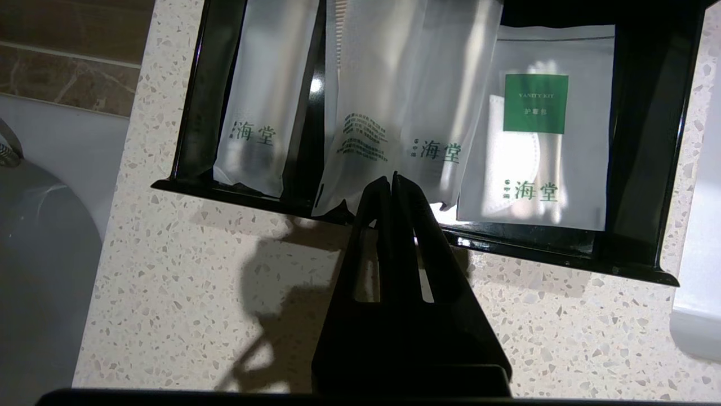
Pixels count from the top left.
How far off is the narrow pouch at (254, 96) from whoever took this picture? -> From the viewpoint of this photo, the narrow pouch at (254, 96) is 17.9 cm away.
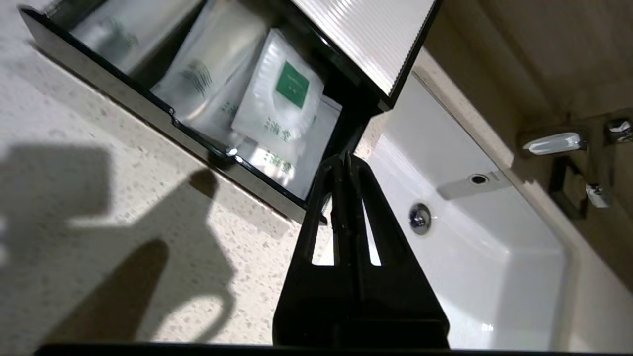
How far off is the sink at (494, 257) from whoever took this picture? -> From the viewpoint of this photo, the sink at (494, 257) is 66.0 cm away.
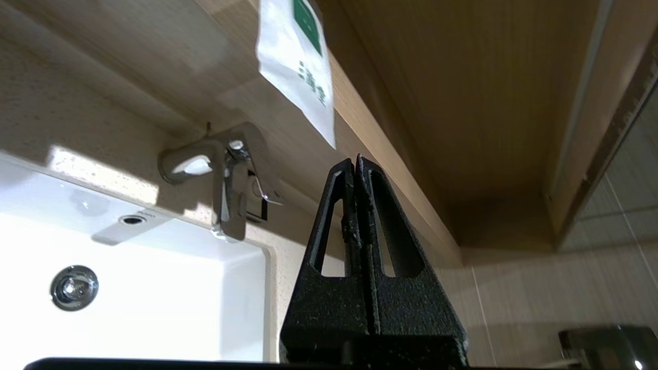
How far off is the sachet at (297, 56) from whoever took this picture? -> From the viewpoint of this photo, the sachet at (297, 56) is 15.1 cm away.
